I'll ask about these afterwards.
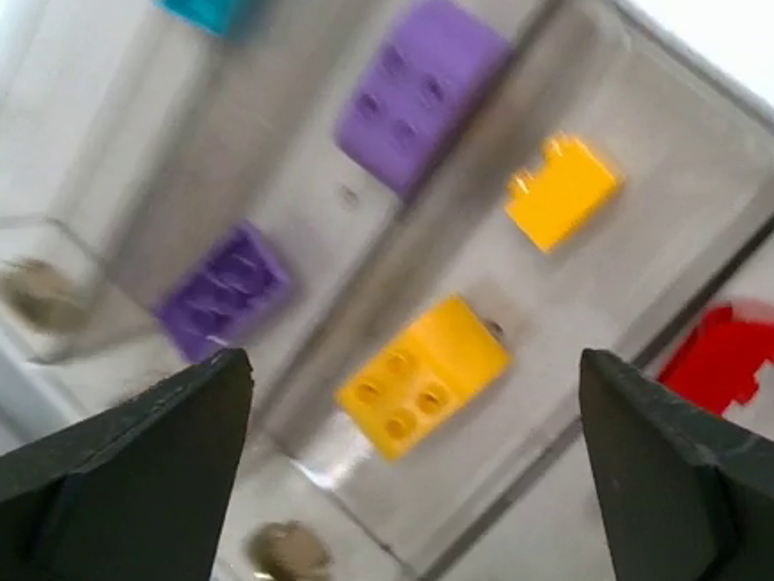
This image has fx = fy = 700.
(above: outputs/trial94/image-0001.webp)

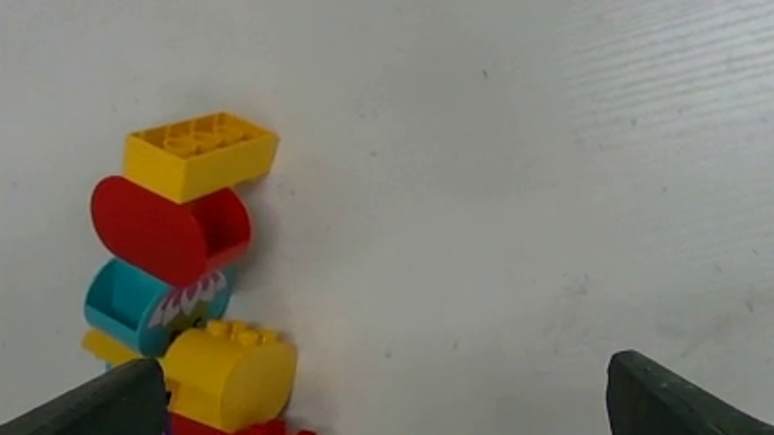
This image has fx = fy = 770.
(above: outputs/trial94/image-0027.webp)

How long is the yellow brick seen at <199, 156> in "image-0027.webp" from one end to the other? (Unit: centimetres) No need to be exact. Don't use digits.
seven centimetres
